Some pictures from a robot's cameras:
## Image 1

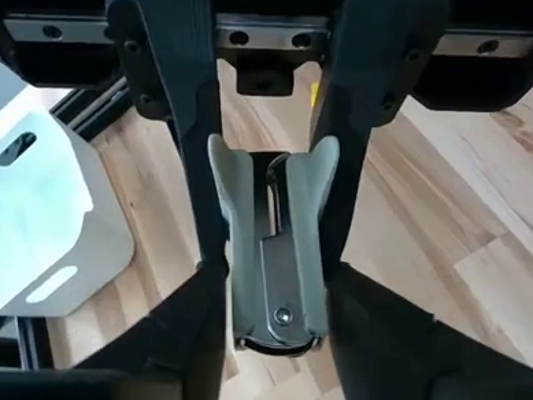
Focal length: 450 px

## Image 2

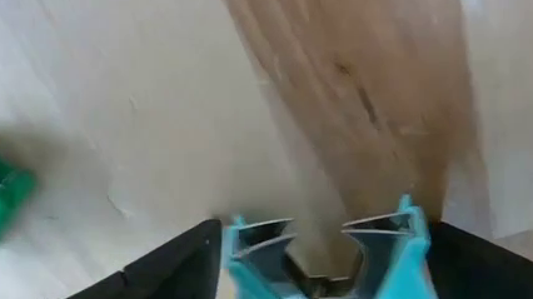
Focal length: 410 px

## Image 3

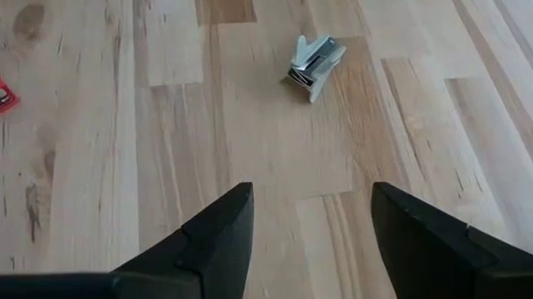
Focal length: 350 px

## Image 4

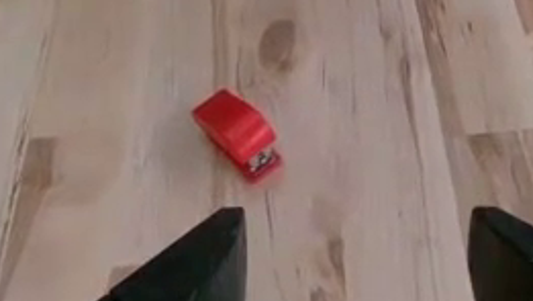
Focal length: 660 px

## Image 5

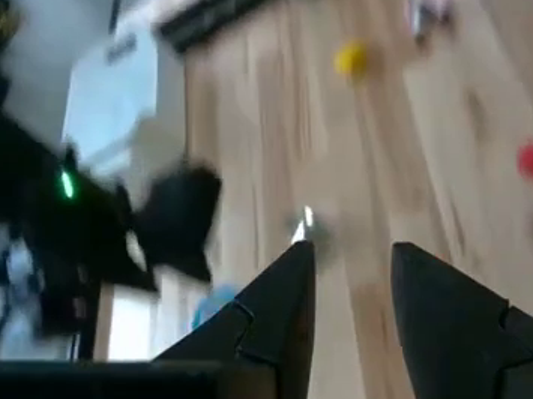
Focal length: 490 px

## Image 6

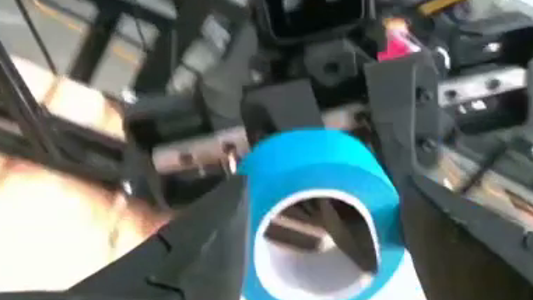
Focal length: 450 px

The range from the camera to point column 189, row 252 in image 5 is 29 centimetres.
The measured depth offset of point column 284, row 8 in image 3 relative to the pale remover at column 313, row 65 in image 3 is 5 centimetres.
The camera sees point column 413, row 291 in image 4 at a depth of 23 centimetres.
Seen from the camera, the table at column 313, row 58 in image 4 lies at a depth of 29 centimetres.
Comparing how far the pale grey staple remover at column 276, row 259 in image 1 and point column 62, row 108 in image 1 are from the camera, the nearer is the pale grey staple remover at column 276, row 259 in image 1.
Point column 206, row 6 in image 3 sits 26 centimetres from the camera.
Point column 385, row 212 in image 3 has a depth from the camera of 9 centimetres.
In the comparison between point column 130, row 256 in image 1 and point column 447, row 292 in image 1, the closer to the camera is point column 447, row 292 in image 1.
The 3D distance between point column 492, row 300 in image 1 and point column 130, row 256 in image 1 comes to 31 centimetres.
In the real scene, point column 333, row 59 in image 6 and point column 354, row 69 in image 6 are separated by 1 centimetre, point to point.
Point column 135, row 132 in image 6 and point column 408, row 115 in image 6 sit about 11 centimetres from each other.
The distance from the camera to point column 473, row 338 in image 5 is 6 centimetres.
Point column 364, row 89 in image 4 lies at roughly 28 centimetres from the camera.
